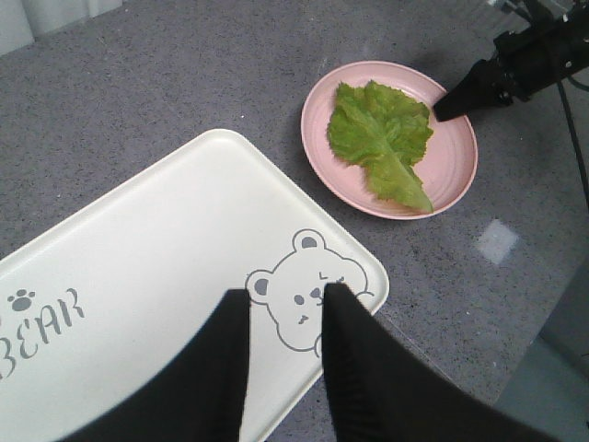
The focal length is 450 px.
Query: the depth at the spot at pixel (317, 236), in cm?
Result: 46.8 centimetres
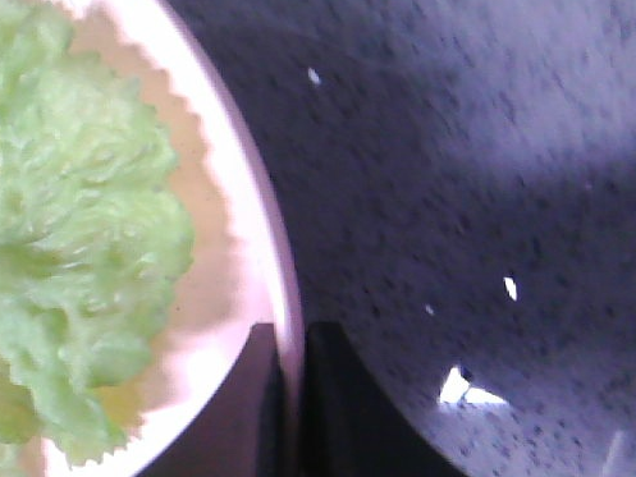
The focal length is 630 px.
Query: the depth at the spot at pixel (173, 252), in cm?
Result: 12.5 centimetres
